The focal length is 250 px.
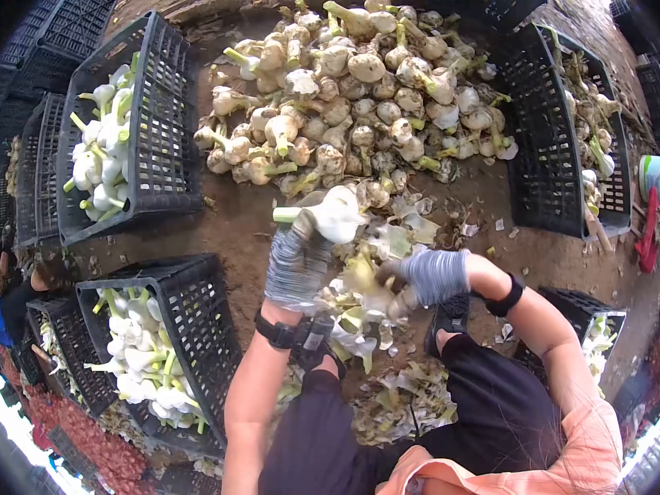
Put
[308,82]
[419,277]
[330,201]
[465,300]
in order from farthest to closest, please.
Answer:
[465,300] → [308,82] → [419,277] → [330,201]

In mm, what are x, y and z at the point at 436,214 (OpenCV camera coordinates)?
(225, -70, 501)

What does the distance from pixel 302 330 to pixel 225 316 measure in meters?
0.299

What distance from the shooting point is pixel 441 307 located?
492 mm

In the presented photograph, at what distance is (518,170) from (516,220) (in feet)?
0.402

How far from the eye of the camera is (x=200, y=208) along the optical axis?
1.562 ft

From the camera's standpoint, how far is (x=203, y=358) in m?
0.415

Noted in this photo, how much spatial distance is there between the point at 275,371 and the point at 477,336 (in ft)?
1.750

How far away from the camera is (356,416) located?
1.862 feet

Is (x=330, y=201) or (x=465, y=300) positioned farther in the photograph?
(x=465, y=300)

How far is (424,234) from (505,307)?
0.261m

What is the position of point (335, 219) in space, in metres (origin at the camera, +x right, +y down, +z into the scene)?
(0.005, -0.028, 0.261)

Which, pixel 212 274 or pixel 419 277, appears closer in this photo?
pixel 419 277

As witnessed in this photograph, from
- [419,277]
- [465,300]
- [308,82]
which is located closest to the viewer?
[419,277]

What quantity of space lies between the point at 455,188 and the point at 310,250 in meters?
0.356

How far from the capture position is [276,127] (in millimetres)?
378

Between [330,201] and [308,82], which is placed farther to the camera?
[308,82]

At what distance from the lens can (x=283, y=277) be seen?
0.296 m

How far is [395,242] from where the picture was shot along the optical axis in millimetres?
463

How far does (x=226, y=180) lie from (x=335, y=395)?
0.466 m

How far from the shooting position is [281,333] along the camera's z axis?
306 mm

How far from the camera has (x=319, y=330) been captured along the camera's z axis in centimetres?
33.4

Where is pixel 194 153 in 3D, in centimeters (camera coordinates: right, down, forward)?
(-30.5, -21.1, 48.5)
